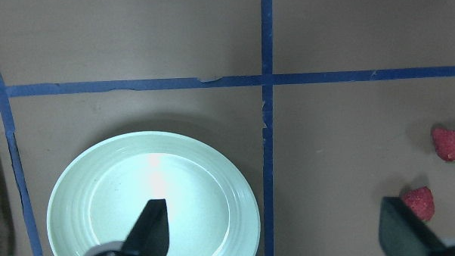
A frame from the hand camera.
Q: Report fingertip-to-plate seen at (100, 196) range.
A: Looks like 0.238m.
Q: Can you tell me the distance from the gripper's fingers to the strawberry seen at (419, 198)?
A: I estimate 0.244m.
